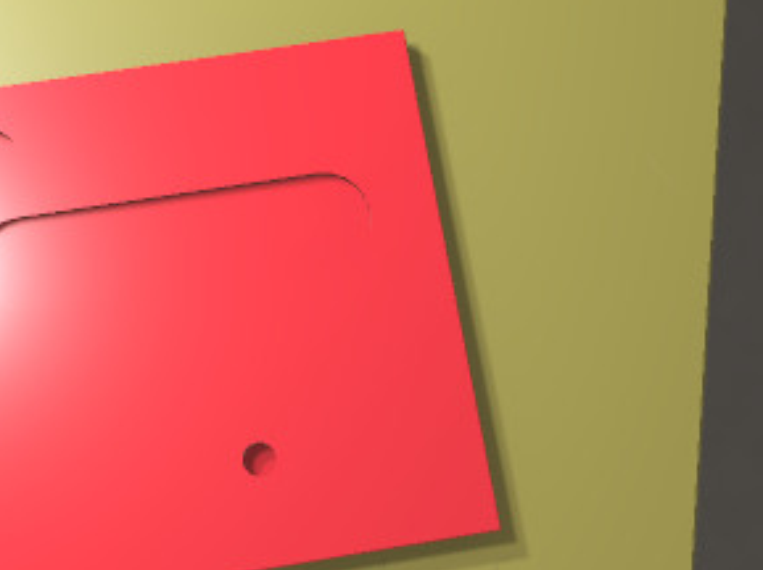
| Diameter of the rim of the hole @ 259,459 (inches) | 0.5 in |
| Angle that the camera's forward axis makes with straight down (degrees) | 14 deg |
